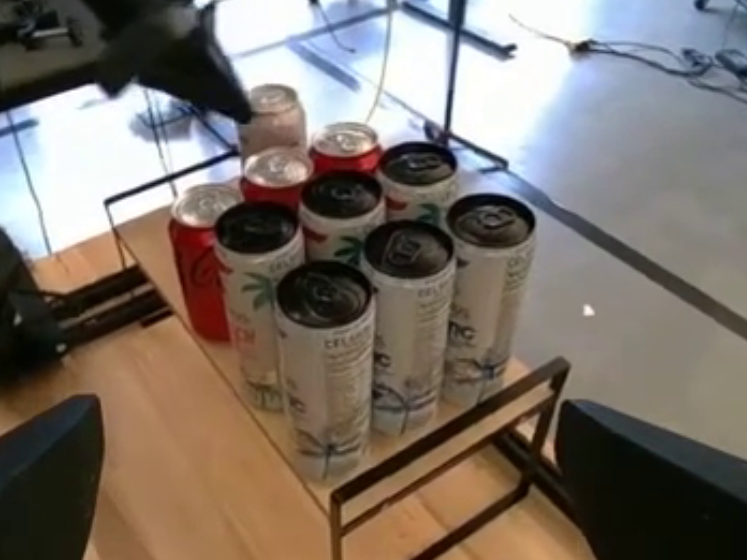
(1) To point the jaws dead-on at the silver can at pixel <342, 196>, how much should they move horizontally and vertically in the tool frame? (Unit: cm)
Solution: Right 2.8 centimetres; down 3.9 centimetres
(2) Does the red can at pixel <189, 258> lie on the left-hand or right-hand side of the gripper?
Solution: Left
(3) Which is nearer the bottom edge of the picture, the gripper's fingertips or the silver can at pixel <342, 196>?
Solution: The gripper's fingertips
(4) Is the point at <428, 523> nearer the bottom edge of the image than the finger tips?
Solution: Yes
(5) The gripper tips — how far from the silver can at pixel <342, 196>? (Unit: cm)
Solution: Around 36.5 centimetres
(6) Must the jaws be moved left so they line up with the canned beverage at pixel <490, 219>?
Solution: No
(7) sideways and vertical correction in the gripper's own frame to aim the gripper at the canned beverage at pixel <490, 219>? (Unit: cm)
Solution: Right 11.8 centimetres; down 4.7 centimetres
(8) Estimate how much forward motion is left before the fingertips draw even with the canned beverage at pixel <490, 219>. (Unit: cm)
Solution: Around 32.9 centimetres
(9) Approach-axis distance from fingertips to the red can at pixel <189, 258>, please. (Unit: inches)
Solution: Around 16.5 inches
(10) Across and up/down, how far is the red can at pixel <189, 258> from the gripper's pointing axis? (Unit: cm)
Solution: Left 8.2 centimetres; down 9.9 centimetres
